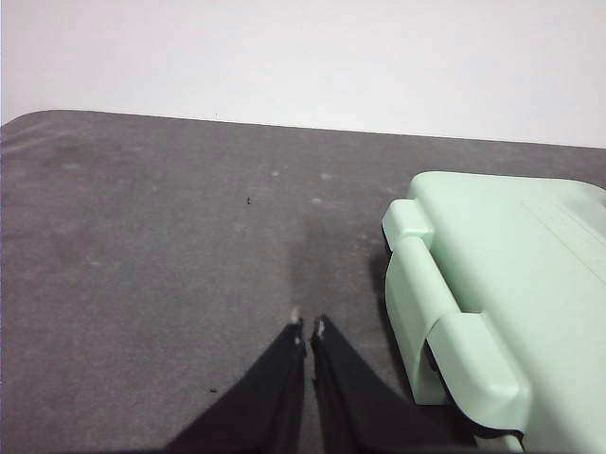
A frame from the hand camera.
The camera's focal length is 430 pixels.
What's the camera's distance to point (129, 183) in cm?
About 47.0 centimetres.
How much distance separates the camera from point (458, 398) in cm?
About 19.1 centimetres.
How far is point (45, 79) from me, looking through this camera in cm?
About 63.2 centimetres.
Need depth of point (525, 216) from the camera. Measure in cm.
About 29.4 centimetres.
Need to know if point (451, 54) is further from the camera than point (234, 235). Reply YES or NO.
YES.
Where along the depth axis is point (528, 147), counting from the camera in cm?
About 72.2 centimetres.
how far is it point (129, 183) to point (234, 235)
Measure in cm.
About 15.4 centimetres.
